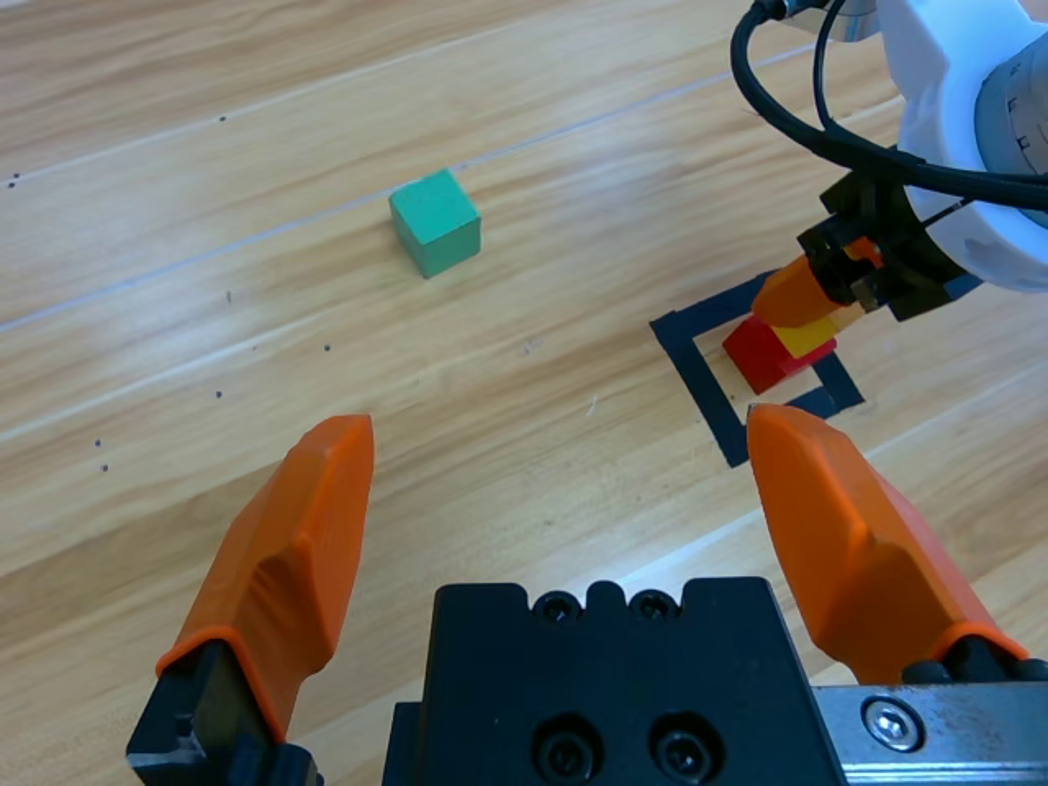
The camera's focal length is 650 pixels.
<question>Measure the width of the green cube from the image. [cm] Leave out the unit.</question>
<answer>5.2</answer>
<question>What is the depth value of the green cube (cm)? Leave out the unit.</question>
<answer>37.5</answer>
